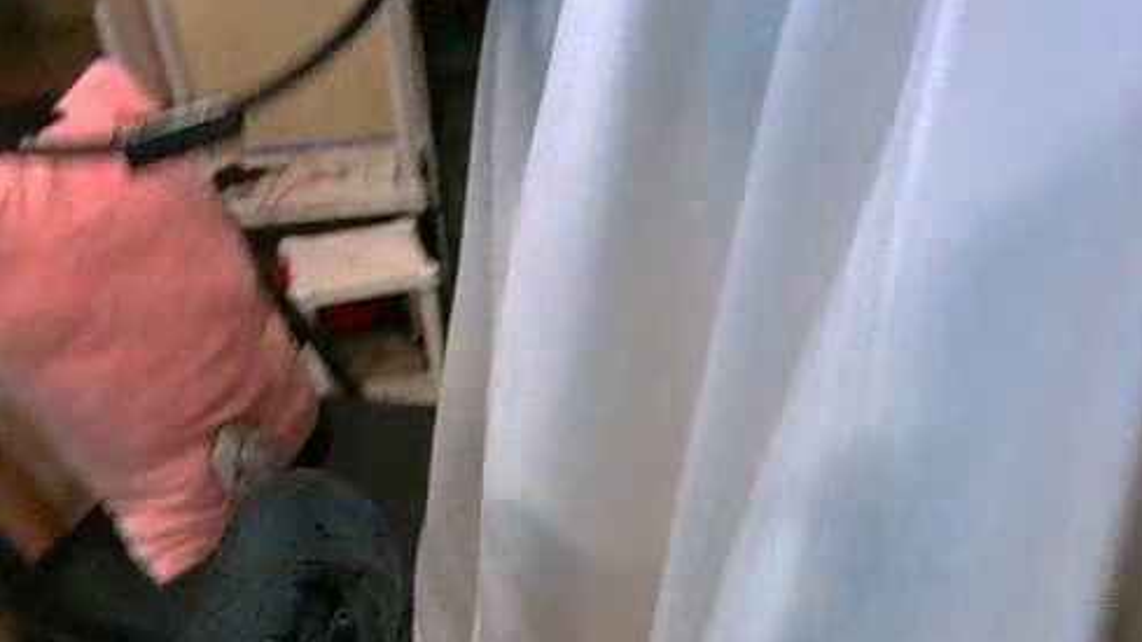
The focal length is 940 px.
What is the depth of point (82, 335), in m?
0.74
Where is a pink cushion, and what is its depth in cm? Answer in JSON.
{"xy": [92, 281], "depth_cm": 73.9}
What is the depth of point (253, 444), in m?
0.84
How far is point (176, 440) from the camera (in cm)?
79.1
